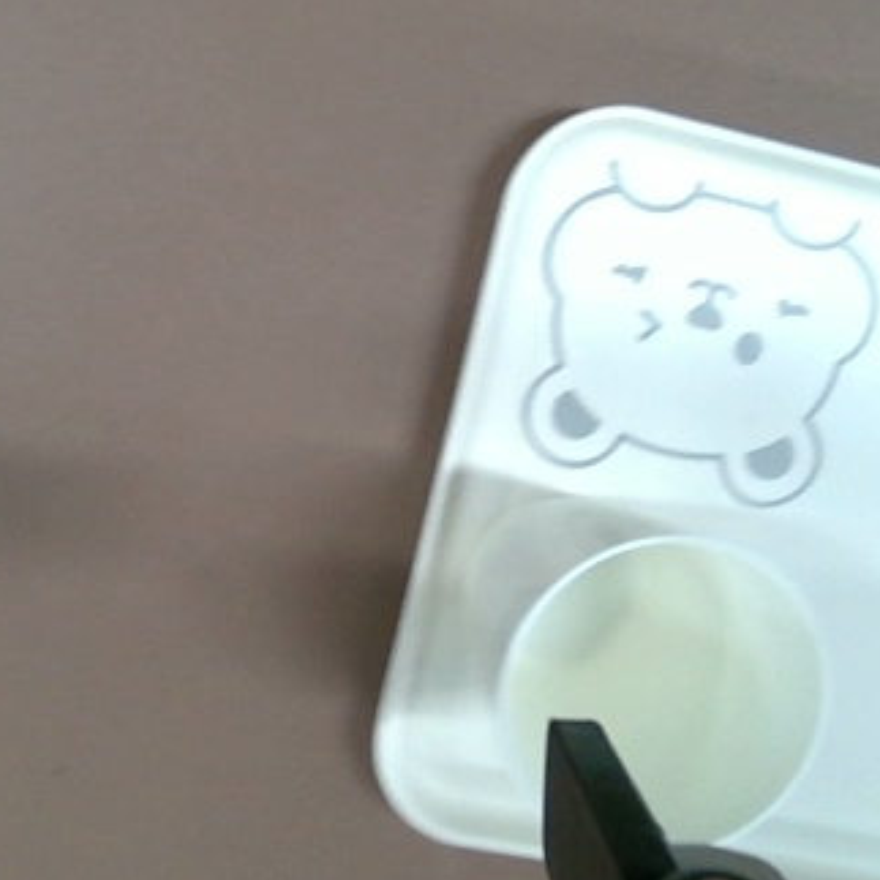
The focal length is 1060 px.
(1) How much should the hand move in the plane at right angles to the fingers to point right at the cream bear tray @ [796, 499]?
Solution: Right 0.161 m, up 0.011 m
(2) Quick check: fingertips to the cream bear tray, along the approach axis, how far?
Solution: 0.156 m
